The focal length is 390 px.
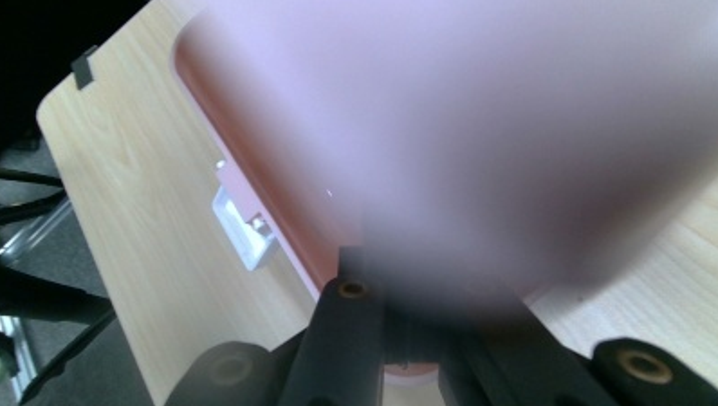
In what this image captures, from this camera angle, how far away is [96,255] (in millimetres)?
351

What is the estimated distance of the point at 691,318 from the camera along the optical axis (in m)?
0.218

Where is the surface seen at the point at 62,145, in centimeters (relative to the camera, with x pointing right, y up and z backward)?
(-31.1, 6.1, -40.7)

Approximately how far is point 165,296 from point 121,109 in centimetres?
20.7

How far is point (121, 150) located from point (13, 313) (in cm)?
28.1

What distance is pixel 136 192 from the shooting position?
0.359m

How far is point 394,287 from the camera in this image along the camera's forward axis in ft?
0.277

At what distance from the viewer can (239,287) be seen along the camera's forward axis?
302mm

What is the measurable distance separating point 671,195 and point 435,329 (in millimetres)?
234

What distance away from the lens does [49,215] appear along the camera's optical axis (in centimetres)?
123.0

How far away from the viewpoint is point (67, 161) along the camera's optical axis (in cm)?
39.7

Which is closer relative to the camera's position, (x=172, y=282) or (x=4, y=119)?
(x=172, y=282)

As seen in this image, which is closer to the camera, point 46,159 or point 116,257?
point 116,257

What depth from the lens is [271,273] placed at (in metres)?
0.298

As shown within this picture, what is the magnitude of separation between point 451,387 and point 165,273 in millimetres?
309

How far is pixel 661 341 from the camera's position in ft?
0.717

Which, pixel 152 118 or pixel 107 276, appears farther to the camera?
pixel 152 118

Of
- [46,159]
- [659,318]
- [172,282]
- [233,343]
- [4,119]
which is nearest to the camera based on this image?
[233,343]

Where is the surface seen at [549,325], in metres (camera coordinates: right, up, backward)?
(0.115, -0.074, -0.237)

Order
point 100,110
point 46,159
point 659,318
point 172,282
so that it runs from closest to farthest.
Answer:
point 659,318 → point 172,282 → point 100,110 → point 46,159

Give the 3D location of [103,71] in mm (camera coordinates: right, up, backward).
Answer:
(-277, 143, -422)

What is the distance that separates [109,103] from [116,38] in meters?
0.085

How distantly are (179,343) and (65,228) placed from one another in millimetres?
1188
